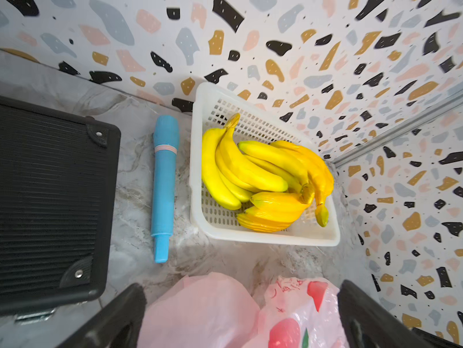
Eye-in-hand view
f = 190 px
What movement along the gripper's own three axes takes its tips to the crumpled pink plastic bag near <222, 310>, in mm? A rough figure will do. 24 millimeters to the left, 162 millimeters down and 91 millimeters forward.
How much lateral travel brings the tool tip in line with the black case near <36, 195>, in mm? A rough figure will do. About 207 millimeters to the left.
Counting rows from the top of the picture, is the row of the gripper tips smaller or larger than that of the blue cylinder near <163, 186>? The row number is larger for the gripper tips.
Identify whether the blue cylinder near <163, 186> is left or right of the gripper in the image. Left, that's it.
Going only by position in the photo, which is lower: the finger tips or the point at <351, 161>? In the photo, the finger tips appear lower than the point at <351, 161>.
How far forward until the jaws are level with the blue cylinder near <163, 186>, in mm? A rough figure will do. Approx. 210 millimeters.
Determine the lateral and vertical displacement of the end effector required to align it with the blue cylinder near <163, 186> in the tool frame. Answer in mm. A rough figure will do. The gripper should go 123 millimeters to the left and 60 millimeters down.
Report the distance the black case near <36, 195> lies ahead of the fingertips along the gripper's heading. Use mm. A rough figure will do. 106 millimeters more.
